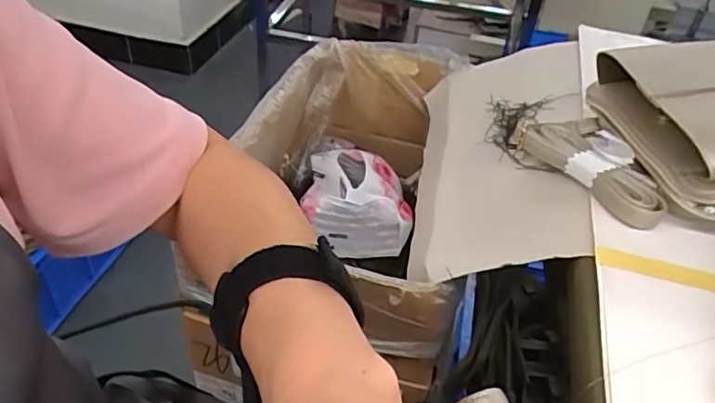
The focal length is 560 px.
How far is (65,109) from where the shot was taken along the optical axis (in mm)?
243

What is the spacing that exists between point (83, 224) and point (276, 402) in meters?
0.149

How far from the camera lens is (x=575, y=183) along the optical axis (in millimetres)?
447

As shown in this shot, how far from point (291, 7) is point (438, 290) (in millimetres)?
2348

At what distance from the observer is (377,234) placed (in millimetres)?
546

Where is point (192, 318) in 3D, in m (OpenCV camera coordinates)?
(-0.159, 0.112, 0.539)

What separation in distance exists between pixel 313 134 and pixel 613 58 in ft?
1.332

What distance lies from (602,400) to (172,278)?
0.476 meters

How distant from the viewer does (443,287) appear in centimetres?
42.7

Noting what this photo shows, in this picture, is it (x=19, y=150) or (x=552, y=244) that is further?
(x=552, y=244)

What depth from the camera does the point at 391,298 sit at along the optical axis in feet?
1.409

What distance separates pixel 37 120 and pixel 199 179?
0.271 ft

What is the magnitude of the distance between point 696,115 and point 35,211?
0.443 m

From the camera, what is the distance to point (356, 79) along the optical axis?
2.494 ft

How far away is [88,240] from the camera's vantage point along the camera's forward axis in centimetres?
28.6

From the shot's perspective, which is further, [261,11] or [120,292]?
[261,11]

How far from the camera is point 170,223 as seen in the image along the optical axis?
317 mm

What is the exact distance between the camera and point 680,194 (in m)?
0.401

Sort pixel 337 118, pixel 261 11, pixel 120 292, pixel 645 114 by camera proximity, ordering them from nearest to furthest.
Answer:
pixel 645 114
pixel 120 292
pixel 337 118
pixel 261 11

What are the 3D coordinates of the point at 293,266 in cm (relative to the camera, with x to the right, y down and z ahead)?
(-2.8, 2.9, 25.0)

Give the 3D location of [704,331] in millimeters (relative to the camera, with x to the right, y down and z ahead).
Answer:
(199, 75, 322)

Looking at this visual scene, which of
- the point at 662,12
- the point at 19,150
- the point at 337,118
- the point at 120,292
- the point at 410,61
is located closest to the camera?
the point at 19,150

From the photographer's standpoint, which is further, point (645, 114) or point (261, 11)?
point (261, 11)
